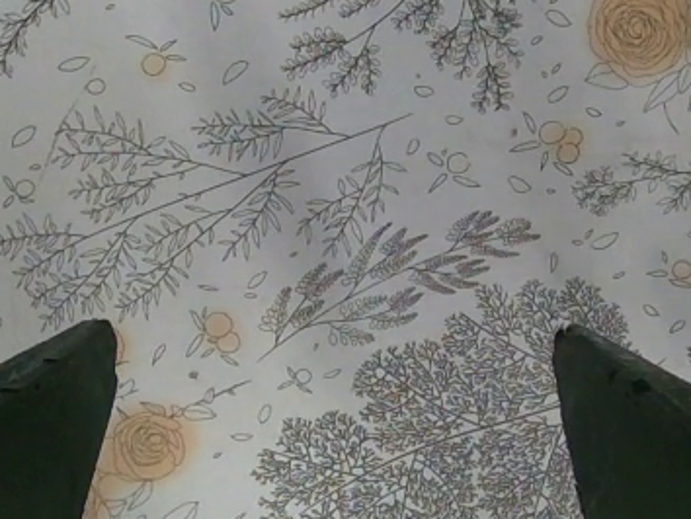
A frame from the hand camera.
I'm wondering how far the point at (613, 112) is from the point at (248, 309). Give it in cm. 15.4 centimetres
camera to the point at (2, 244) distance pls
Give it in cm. 27.6 centimetres
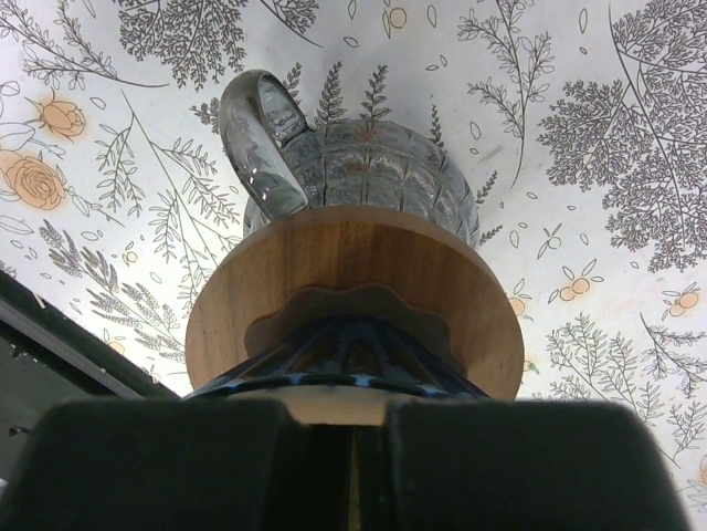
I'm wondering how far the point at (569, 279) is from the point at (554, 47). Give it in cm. 11.5 centimetres
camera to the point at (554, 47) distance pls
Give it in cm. 18.2 centimetres
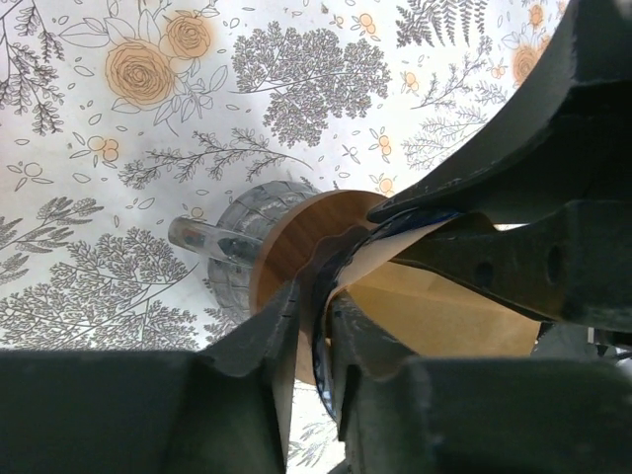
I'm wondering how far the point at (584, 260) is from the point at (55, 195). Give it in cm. 25.8 centimetres
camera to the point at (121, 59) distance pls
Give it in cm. 23.4 centimetres
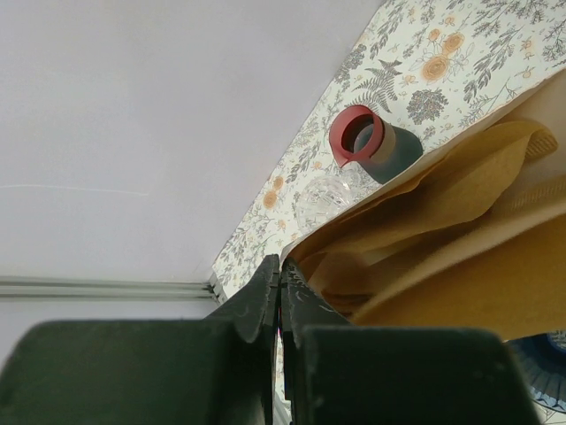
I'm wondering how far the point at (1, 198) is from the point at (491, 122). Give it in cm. 61.8 centimetres
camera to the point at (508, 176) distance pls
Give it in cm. 14.4 centimetres
